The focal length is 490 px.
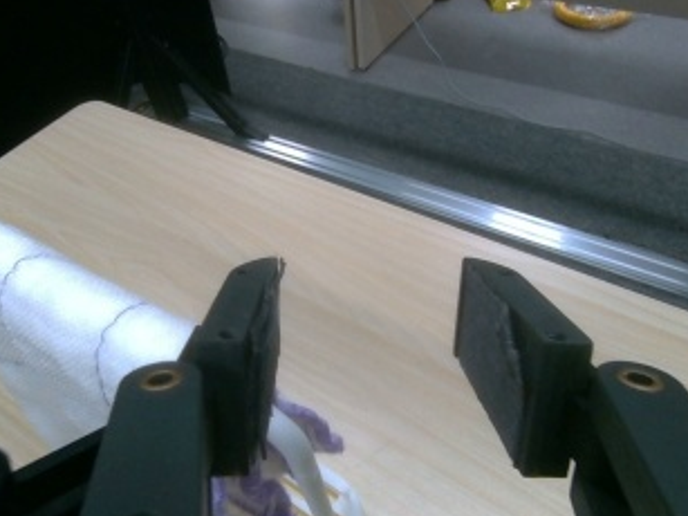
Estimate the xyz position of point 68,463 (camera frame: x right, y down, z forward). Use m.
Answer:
(-0.034, 0.026, 0.059)

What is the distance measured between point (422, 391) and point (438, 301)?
72 millimetres

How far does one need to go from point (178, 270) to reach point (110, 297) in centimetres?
27.3

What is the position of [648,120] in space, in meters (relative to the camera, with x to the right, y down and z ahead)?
(0.887, -0.402, 1.453)

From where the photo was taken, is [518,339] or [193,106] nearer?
[518,339]

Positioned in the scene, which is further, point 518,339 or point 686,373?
point 686,373

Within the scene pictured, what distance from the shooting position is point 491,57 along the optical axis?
1.722 m

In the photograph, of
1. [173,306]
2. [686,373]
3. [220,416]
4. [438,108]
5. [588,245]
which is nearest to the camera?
[220,416]

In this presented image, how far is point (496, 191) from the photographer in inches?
51.58

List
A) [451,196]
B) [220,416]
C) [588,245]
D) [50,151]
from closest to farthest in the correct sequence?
1. [220,416]
2. [50,151]
3. [588,245]
4. [451,196]

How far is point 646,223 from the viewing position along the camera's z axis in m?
1.207

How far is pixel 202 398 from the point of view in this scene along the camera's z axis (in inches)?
2.46

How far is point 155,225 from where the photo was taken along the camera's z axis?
0.437 m

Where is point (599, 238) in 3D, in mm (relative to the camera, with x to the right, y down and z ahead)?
(601, -45, 1170)

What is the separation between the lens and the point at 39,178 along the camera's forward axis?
1.620 ft

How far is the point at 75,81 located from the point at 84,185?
38.52 inches

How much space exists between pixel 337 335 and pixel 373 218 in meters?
0.118

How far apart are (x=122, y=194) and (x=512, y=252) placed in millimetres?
363

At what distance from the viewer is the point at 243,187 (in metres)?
0.461

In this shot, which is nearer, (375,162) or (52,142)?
(52,142)

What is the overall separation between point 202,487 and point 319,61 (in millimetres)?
1892

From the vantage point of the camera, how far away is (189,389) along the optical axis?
6.3 cm

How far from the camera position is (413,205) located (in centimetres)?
129.2
